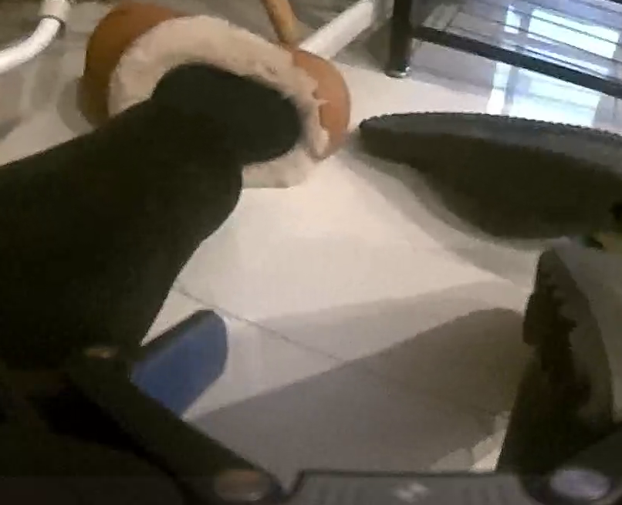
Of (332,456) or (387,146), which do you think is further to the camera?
(387,146)

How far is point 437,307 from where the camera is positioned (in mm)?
381

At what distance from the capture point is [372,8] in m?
0.555

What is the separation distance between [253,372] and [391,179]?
21.3cm

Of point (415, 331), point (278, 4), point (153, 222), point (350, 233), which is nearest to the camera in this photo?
point (153, 222)

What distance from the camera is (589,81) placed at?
519mm

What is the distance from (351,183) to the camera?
0.470 m

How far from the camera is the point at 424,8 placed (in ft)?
2.022

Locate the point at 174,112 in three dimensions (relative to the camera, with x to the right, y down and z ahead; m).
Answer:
(-0.089, -0.087, 0.353)

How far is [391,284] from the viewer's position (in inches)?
15.53

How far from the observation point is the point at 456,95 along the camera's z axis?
0.572 meters

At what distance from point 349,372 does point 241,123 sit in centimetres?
20.2

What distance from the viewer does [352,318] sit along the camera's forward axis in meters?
0.376

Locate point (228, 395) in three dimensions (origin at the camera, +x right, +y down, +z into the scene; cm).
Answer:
(-5.1, 8.7, 33.6)

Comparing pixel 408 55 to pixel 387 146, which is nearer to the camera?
pixel 387 146

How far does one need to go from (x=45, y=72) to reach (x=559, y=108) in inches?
23.62

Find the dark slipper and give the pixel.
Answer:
(589, 350)

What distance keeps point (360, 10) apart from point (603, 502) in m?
0.554
